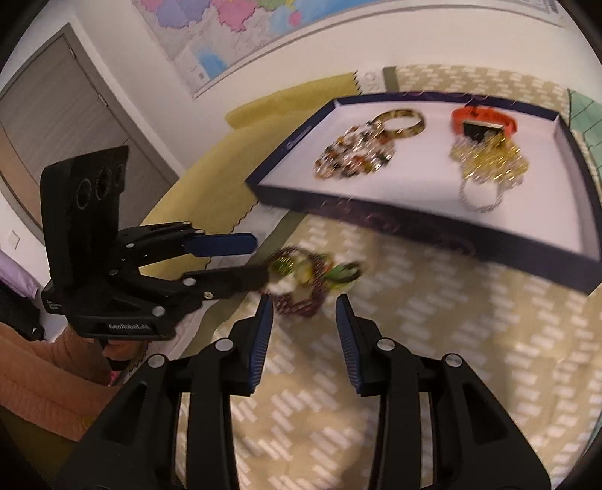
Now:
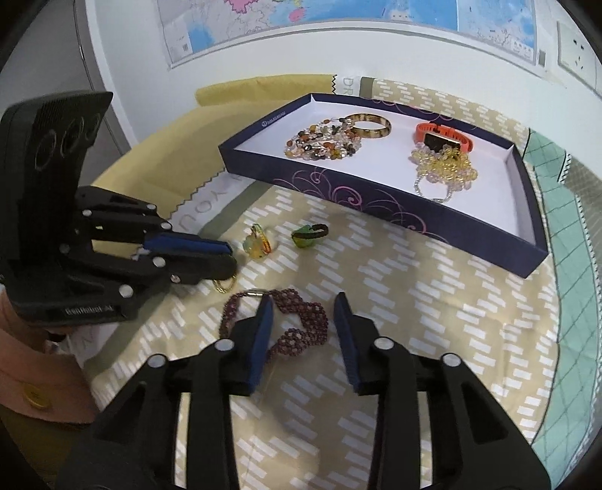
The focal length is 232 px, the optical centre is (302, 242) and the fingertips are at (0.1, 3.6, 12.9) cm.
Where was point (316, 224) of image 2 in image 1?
[351, 261]
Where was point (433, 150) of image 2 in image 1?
[475, 141]
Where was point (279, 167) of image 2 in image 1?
[306, 199]
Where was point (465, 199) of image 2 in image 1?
[518, 201]
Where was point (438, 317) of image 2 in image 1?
[483, 363]
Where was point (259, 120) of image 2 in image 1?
[282, 143]
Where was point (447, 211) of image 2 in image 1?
[491, 231]
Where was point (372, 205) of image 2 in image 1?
[410, 231]
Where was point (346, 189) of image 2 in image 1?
[378, 216]
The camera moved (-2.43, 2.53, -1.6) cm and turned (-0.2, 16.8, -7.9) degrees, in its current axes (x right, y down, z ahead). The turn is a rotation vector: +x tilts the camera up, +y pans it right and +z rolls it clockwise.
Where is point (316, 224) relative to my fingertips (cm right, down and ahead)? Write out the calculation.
In image 1: (351, 261)
Lens distortion: small
Corrected for the turn = (351, 261) rotated by (0.2, -16.8, 7.9) degrees = (279, 262)
Disparity in y = 262 - 224 = 38 px
Pixels from centre = 262 - 242 = 20 px
Depth = (focal length * move down - pixels from centre * move ahead) / disparity = (232 * 2.53 - 20 * (-1.6)) / 38 = (586.96 - (-32)) / 38 = 618.96 / 38 = 16.3 cm
Right of the camera = (x - centre x) * depth / focal length = (316 - 302) * 16.3 / 232 = 1.0 cm
Down from the camera = (y - centre y) * depth / focal length = (224 - 242) * 16.3 / 232 = -1.3 cm
Offset = (right, down, depth) - fingertips = (1.0, -1.3, 16.3) - (0.1, 3.6, 12.9) = (0.9, -4.9, 3.4) cm
Is that point where the fingertips would close? no
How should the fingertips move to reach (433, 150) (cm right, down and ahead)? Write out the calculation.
In image 1: (475, 141)
Lens distortion: too large to triangulate
Depth by eye ≈ 19.6 cm
Right of the camera ≈ 13.3 cm
Down from the camera ≈ -9.3 cm
Offset = (right, down, depth) - fingertips = (13.3, -9.3, 19.6) - (0.1, 3.6, 12.9) = (13.2, -12.9, 6.7) cm
Is that point where the fingertips would close? no
